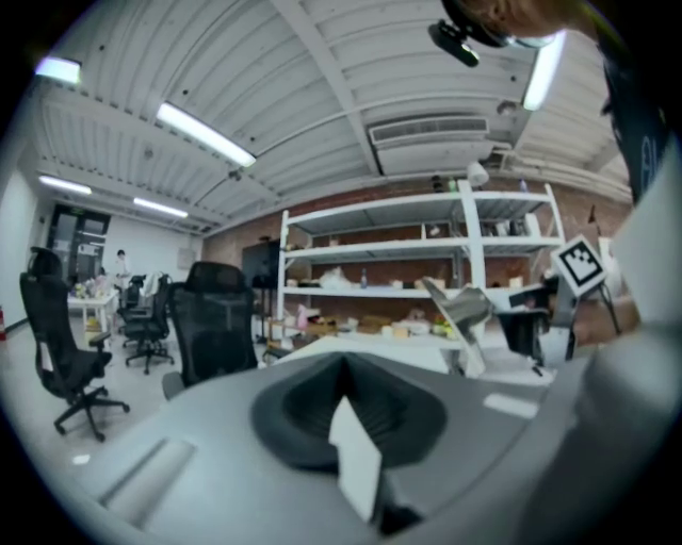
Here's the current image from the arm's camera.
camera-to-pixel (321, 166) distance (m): 2.3
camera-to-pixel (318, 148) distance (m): 1.9
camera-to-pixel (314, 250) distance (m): 1.7
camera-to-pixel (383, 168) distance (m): 1.9
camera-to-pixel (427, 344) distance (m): 1.2
